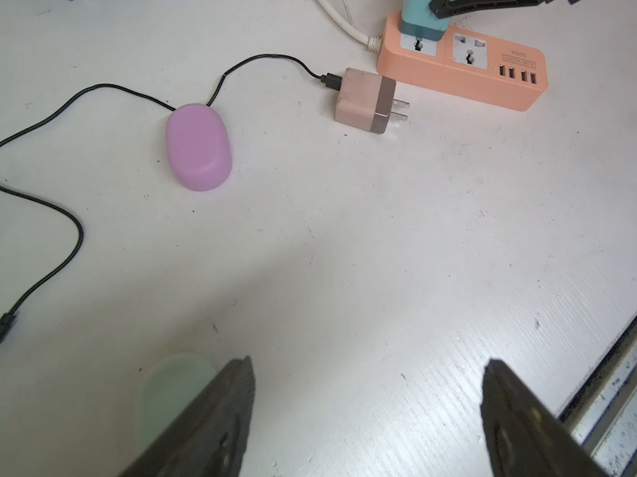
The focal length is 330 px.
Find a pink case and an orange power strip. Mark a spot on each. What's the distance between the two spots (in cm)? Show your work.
Pink case: at (196, 134), depth ≈ 23.1 cm
Orange power strip: at (475, 66), depth ≈ 29.7 cm
Difference across the image ≈ 22.7 cm
Depth difference = 29.7 − 23.1 = 6.6 cm
Distance = √(difference across the image² + depth difference²) = √(22.7² + 6.6²) = 23.6 cm
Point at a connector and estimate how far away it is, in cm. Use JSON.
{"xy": [367, 101], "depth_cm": 26.9}
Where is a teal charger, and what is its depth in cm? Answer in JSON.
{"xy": [420, 23], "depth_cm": 28.8}
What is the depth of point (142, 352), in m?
0.203
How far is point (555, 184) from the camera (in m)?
0.305
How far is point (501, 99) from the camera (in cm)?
31.6
